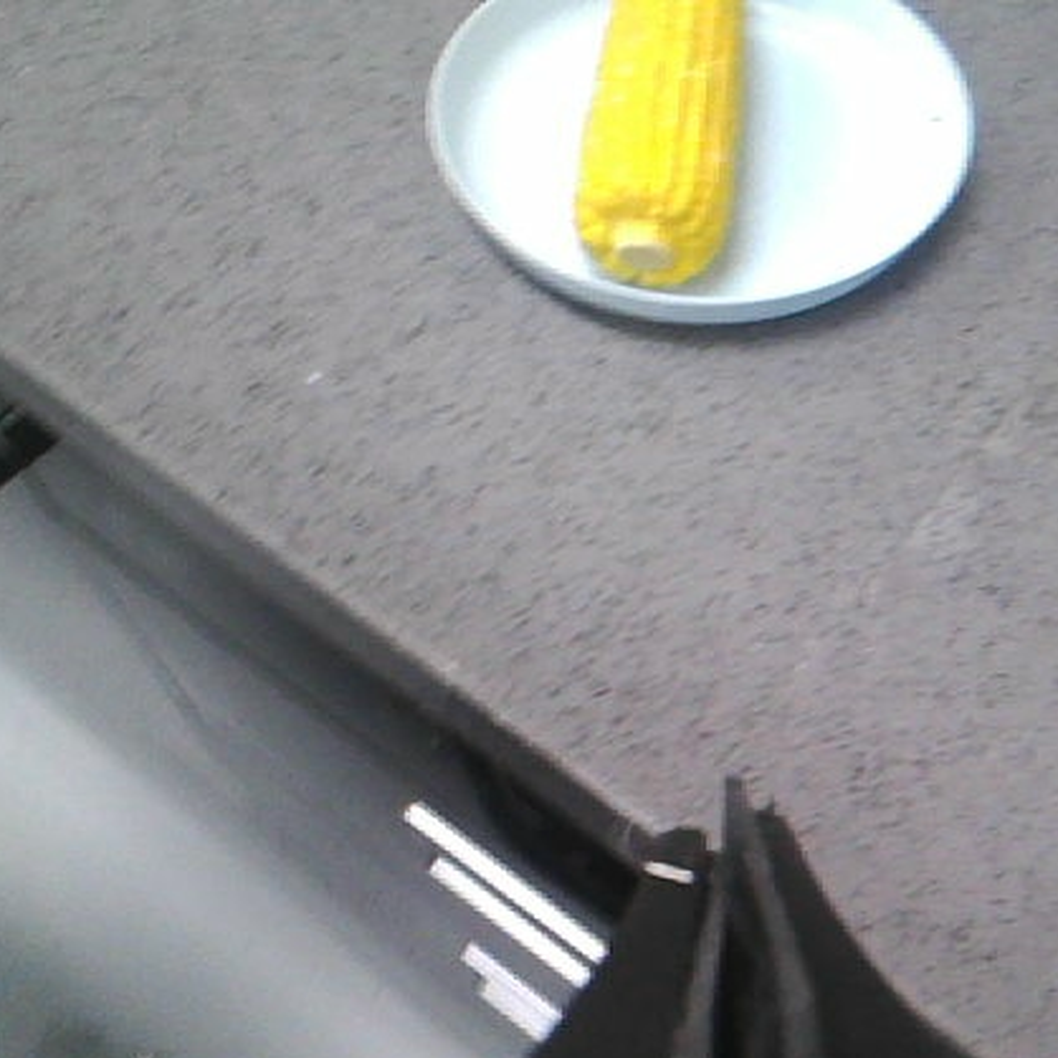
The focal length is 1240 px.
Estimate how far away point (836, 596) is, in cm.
35.2
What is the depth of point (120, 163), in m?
0.422
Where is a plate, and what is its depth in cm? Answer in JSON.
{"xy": [856, 120], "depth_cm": 45.1}
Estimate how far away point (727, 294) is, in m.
0.400
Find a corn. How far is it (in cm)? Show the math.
Pixel: (666, 107)
Edge pixels: (586, 130), (735, 148)
Span in the image = √((735 − 586)² + (148 − 130)²) = 150 px
True span ≈ 4.6 cm
Distance = focal length × true span ÷ span in the image = 1240 × 4.6 ÷ 150 = 38.0 cm
